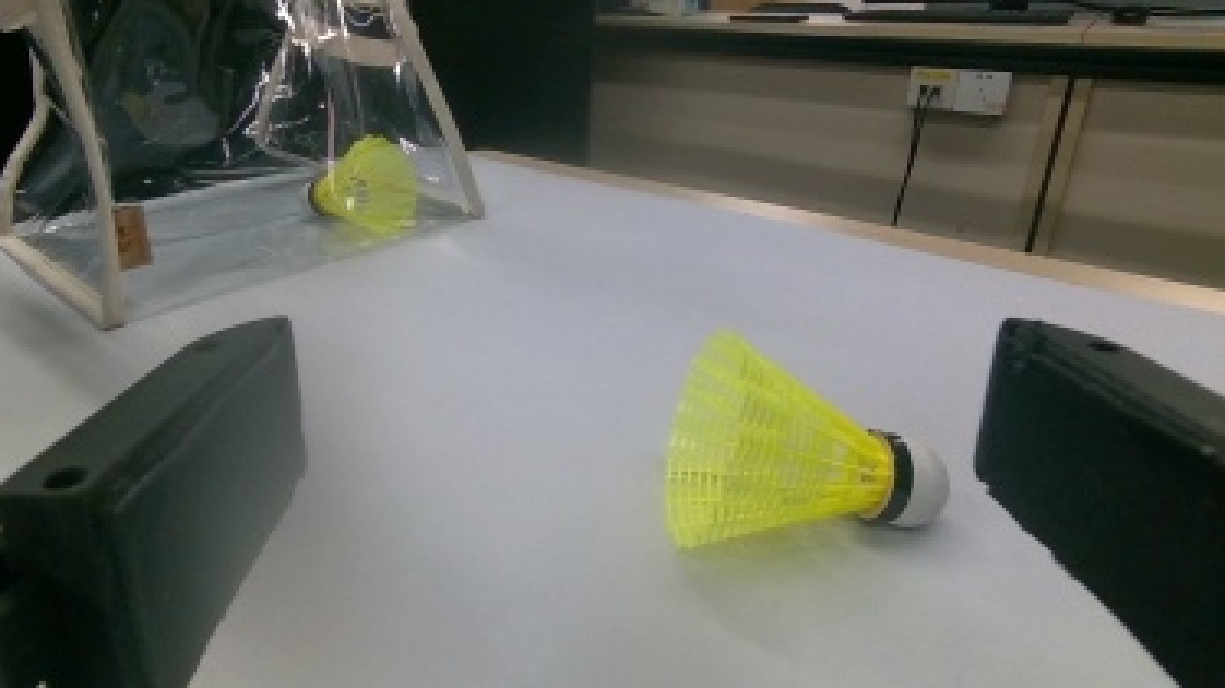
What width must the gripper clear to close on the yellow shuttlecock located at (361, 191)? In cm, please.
6.1 cm.
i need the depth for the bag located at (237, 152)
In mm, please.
421 mm.
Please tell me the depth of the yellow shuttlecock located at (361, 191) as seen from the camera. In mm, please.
472 mm.
